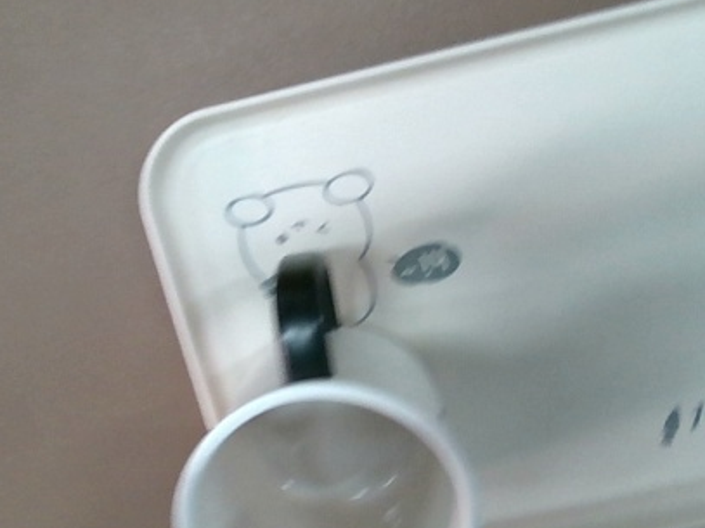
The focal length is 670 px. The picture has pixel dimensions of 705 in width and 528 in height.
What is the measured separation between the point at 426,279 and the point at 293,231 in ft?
0.191

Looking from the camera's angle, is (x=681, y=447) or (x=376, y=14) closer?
(x=376, y=14)

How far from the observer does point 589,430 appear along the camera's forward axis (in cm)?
29.0

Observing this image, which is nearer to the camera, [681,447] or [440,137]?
[440,137]

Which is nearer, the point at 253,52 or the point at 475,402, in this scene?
the point at 253,52

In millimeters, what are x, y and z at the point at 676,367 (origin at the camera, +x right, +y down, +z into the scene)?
(139, 45, 285)

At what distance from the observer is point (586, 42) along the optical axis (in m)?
0.262

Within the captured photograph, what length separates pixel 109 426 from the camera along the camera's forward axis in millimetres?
292

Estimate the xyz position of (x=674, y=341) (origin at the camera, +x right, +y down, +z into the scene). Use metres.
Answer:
(0.137, 0.033, 0.283)

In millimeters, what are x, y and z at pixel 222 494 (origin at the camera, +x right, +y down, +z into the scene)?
(-45, 80, 228)

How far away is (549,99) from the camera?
26.6cm

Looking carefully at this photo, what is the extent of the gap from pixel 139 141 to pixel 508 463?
0.681 ft

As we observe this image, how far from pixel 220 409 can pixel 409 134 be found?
141 mm

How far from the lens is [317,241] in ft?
0.905

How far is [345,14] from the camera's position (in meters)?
0.262

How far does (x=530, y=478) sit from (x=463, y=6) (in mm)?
200

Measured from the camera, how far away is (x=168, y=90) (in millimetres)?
267

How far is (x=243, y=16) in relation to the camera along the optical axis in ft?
0.861

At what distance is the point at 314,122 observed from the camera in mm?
268

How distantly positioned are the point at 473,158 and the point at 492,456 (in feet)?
0.425

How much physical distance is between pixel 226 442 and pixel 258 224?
0.094 meters
